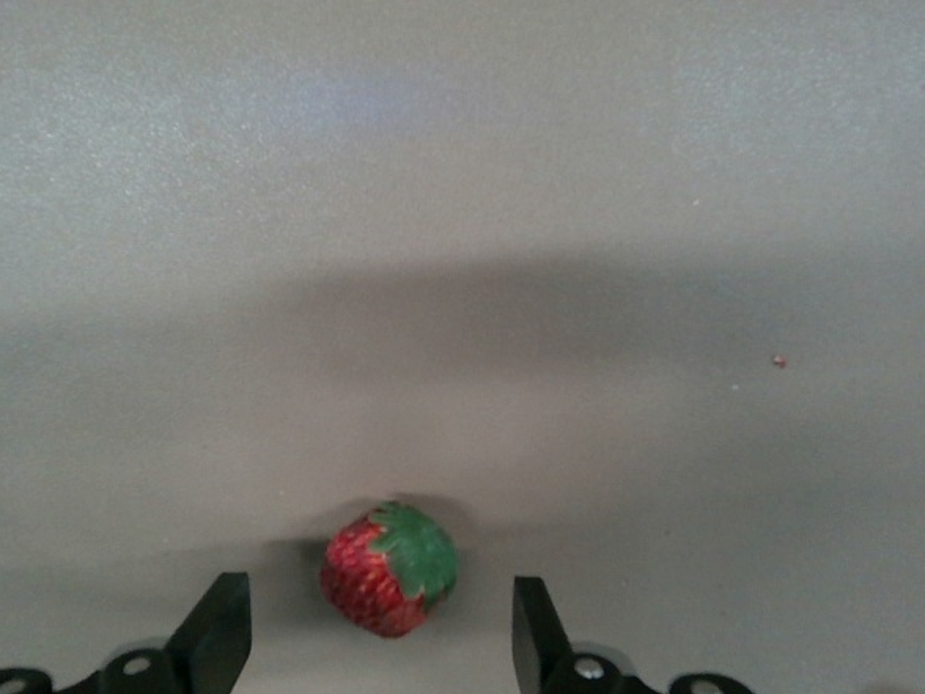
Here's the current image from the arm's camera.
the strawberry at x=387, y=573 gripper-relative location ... Right by 0.1 inches / up by 0.6 inches / back by 0.5 inches
